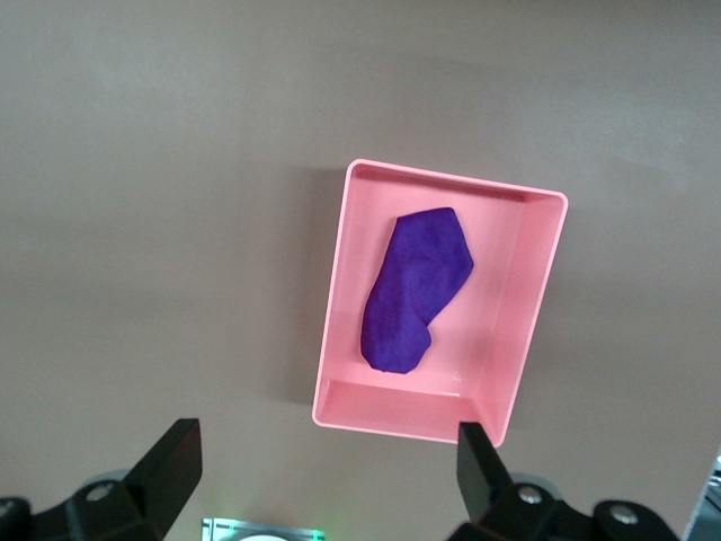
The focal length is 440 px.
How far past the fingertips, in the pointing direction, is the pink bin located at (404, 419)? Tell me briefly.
38.3 cm or so.
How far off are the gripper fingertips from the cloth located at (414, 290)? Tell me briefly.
Something like 41.1 cm.
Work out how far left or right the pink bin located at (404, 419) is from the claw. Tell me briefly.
It comes to 6.9 cm to the right.
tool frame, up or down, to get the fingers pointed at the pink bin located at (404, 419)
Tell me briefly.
It's down in the gripper's frame.
